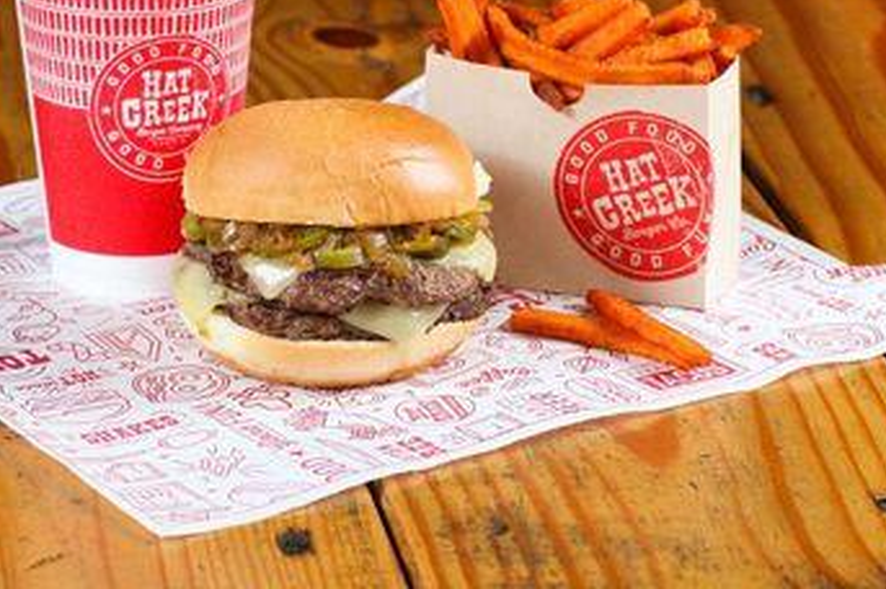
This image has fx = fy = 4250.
the top bun at 331,166 vs the french fry box at 603,182, which is bigger irl
Answer: The french fry box.
The beef patty at 342,295 to the red and white packaging at 127,16, how far?
Answer: ~0.14 m.
